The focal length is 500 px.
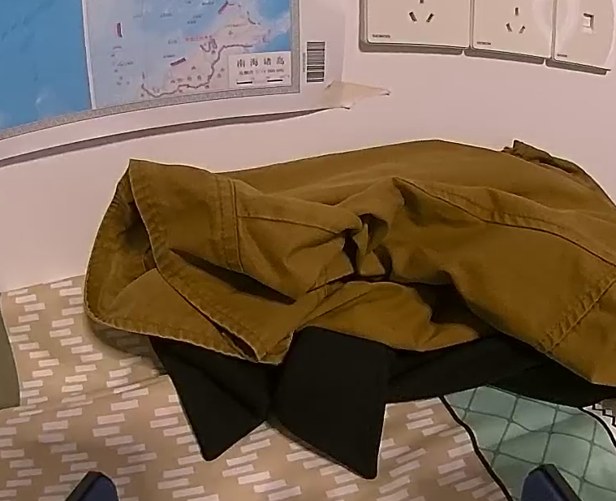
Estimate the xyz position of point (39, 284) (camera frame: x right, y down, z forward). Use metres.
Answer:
(-0.193, 0.019, 0.321)

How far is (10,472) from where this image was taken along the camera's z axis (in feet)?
0.75

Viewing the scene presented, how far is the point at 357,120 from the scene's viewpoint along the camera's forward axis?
0.35 m

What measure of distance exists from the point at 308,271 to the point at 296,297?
16mm

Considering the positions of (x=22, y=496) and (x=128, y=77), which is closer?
(x=22, y=496)

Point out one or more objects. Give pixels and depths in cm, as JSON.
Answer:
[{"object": "black garment", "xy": [308, 396], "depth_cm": 25.2}, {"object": "olive-brown jacket", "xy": [398, 254], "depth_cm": 28.8}]

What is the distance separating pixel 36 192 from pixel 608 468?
396 millimetres

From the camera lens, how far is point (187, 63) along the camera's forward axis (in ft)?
0.99

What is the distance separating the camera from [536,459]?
0.785 ft

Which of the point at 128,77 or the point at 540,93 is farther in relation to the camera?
the point at 540,93

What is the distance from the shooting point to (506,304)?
264 millimetres

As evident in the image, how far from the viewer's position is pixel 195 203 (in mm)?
269

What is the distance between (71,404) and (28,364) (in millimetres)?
61

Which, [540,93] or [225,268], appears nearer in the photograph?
[225,268]

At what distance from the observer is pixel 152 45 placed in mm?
290

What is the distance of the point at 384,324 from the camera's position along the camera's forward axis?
0.933 ft

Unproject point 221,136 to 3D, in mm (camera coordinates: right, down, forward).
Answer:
(-58, -78, 330)

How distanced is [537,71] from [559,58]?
2.9 centimetres
